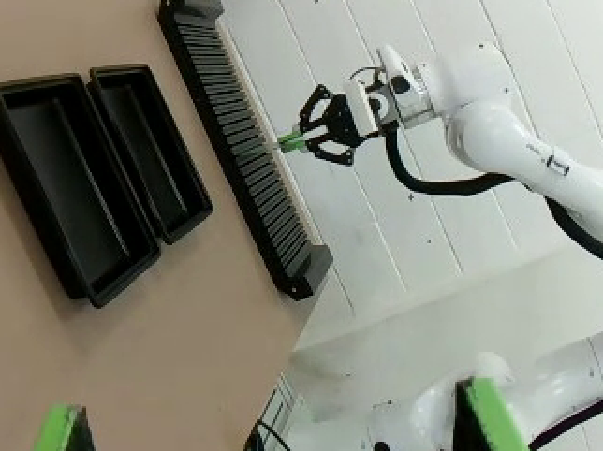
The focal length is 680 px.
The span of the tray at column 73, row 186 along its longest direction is 19.0 centimetres.
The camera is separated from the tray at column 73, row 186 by 57.3 centimetres.
